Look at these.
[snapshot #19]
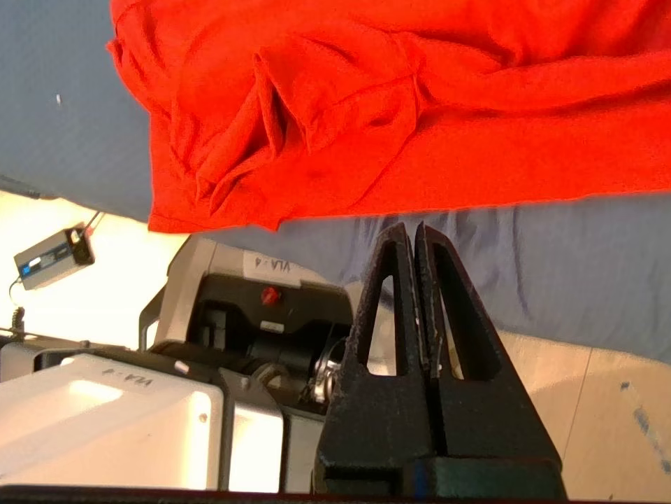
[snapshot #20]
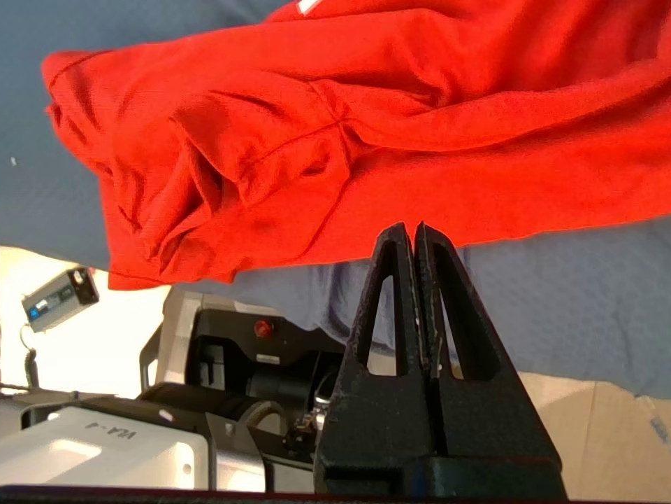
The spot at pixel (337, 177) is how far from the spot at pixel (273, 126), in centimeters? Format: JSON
{"value_cm": 4.5}
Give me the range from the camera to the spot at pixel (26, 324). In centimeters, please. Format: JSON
{"value_cm": 132.7}
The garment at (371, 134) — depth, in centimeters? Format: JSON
{"value_cm": 23.8}
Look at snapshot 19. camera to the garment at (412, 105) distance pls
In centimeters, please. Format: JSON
{"value_cm": 25.4}
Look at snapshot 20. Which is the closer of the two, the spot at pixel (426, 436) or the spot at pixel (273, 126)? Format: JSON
{"value": "spot at pixel (426, 436)"}
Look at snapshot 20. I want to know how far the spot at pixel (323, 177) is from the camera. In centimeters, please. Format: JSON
{"value_cm": 25.6}
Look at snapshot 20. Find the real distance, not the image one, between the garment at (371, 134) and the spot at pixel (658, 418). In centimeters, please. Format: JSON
{"value_cm": 82.7}
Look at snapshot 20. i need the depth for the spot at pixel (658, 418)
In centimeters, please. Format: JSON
{"value_cm": 73.9}
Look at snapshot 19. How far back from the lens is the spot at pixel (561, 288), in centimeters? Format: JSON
{"value_cm": 27.4}
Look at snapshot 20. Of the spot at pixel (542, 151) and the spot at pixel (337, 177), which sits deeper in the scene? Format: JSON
{"value": "spot at pixel (337, 177)"}
